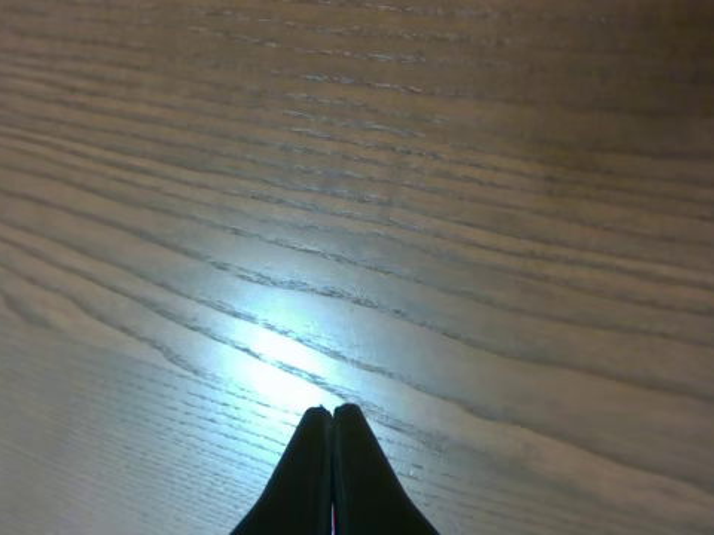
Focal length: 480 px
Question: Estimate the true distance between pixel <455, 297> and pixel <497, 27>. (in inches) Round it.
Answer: 3 inches

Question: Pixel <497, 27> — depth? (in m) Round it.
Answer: 0.15 metres

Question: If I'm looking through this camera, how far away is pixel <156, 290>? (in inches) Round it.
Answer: 8 inches

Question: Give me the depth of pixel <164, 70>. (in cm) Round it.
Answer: 18 centimetres

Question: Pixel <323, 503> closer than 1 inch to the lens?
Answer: no

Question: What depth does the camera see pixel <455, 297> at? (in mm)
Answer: 172 millimetres

